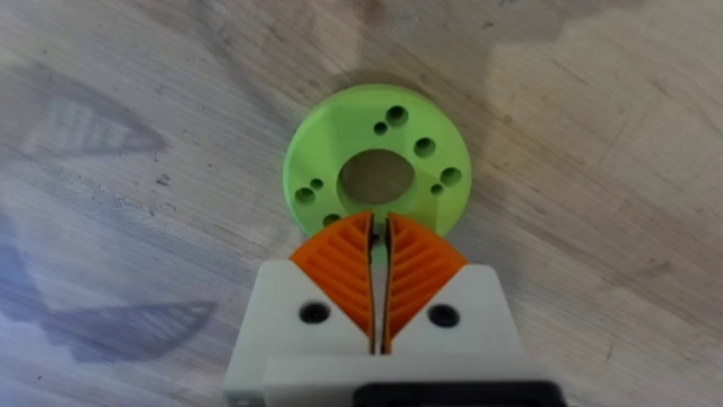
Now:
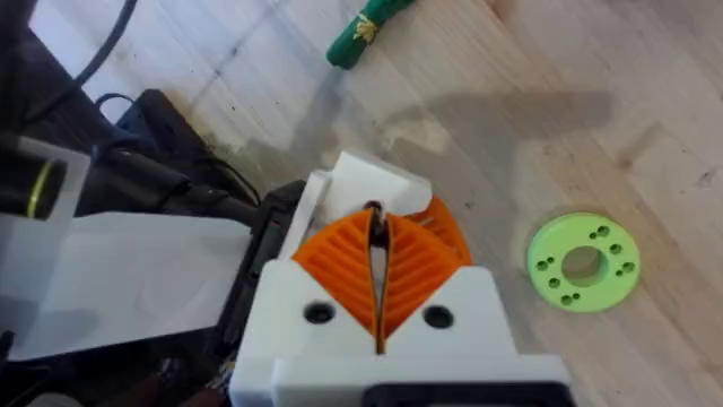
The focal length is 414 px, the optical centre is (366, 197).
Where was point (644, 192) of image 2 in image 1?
[423, 49]
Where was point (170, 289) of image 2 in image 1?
out of view
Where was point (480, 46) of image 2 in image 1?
out of view
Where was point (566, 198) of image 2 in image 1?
[304, 108]
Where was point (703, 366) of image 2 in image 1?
[610, 279]
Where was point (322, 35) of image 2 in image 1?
out of view
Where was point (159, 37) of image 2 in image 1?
out of view
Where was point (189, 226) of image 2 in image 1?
out of view
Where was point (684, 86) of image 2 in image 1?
out of view
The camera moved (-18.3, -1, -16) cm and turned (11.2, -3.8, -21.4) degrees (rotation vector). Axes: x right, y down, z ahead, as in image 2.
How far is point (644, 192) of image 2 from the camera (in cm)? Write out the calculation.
Same point in image 1: (423, 49)
Lens distortion: small
With the camera's turn undone = (423, 49) rotated by (-11.2, 3.8, 21.4) degrees = (482, 167)
Disparity in x = 482 - 644 = -162 px
Pixels from centre = 482 - 366 = 116 px
Depth = (focal length × move right - pixels from centre × move ahead) / disparity = (414 × (-18.3) - 116 × (-16)) / (-162) = (-7576.2 - (-1856)) / (-162) = -5720.2 / (-162) = 35.3 cm
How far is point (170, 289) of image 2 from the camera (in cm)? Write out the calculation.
Same point in image 1: out of view, so can't triangulate
Depth by eye ≈ 19.1 cm
